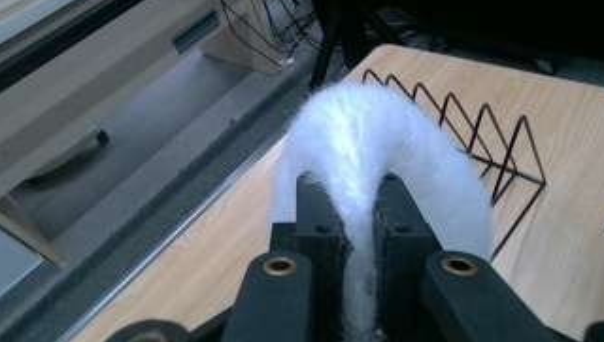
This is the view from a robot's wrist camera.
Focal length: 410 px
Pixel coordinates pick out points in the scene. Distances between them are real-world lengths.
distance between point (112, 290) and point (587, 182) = 1.31 m
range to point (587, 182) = 0.45 m
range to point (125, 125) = 1.89 m
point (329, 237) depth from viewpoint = 0.08 m
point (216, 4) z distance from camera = 1.52 m
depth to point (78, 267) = 1.40 m
